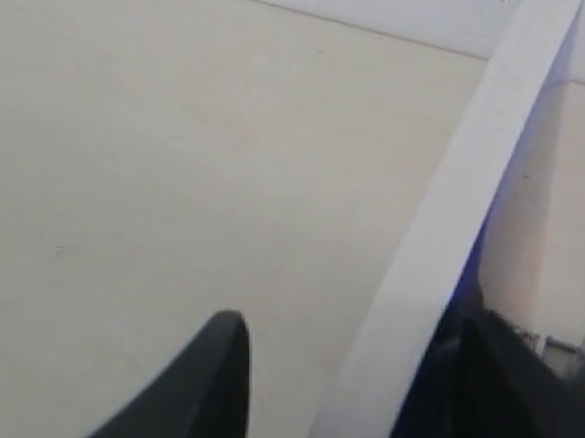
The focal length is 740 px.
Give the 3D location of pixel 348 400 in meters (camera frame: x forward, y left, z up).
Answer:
(0.111, -0.008, -0.027)

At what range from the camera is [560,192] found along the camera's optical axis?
1.181 feet

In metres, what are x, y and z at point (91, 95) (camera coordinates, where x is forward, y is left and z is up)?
(0.443, 0.116, 0.072)

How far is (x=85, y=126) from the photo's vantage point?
1.414 ft

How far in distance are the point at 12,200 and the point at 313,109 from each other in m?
0.166

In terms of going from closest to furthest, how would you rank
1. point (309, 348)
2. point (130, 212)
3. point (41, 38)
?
point (309, 348) < point (130, 212) < point (41, 38)

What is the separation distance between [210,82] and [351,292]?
15.9cm

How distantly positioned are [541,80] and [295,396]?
22.2 centimetres

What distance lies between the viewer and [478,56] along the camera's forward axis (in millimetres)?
413

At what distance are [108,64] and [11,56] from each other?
6.3 cm

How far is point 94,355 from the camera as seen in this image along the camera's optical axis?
14.07 inches

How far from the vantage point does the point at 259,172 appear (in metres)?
0.394

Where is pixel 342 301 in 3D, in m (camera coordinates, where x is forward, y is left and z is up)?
(0.349, -0.023, -0.038)

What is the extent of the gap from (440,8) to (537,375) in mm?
334

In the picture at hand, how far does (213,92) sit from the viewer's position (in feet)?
1.406

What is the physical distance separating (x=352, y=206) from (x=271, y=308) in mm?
66

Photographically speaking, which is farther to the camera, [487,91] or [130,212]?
[130,212]

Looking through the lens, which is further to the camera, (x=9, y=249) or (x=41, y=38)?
(x=41, y=38)

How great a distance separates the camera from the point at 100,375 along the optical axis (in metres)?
0.352

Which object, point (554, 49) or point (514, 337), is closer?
point (514, 337)

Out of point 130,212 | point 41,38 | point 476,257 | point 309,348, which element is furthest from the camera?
point 41,38

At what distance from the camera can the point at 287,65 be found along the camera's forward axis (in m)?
0.430

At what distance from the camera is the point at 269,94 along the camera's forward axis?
16.58 inches
